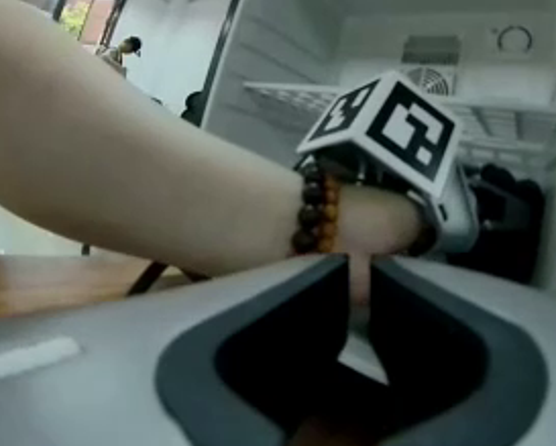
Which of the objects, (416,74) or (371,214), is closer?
(371,214)

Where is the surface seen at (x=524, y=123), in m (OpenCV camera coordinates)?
(0.208, -0.071, 0.198)

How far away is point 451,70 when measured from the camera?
33.4 cm

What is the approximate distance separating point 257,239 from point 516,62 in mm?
380

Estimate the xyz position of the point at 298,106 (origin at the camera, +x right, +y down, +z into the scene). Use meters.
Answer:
(0.026, -0.168, 0.431)

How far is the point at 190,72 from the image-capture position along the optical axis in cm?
378.2

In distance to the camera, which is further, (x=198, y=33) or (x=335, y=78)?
(x=198, y=33)

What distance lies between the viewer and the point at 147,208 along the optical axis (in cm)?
14.2

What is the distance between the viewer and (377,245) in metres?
0.173

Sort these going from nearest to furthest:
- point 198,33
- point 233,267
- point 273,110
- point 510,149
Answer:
1. point 233,267
2. point 510,149
3. point 273,110
4. point 198,33

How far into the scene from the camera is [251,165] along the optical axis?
0.526ft

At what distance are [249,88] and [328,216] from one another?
0.271 meters

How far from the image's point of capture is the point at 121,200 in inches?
5.37

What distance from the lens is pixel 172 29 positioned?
400.7 cm

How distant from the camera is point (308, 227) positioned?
16.2cm

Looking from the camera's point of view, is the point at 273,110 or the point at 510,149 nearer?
the point at 510,149

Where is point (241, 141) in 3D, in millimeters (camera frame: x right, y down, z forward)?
(-50, -103, 401)

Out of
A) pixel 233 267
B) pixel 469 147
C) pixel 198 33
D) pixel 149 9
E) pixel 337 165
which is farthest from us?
pixel 149 9

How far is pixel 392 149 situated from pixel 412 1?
336 millimetres

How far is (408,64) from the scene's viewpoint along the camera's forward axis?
377mm

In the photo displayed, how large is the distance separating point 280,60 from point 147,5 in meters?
5.493

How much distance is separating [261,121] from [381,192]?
0.906ft

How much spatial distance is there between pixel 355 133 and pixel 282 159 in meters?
0.309
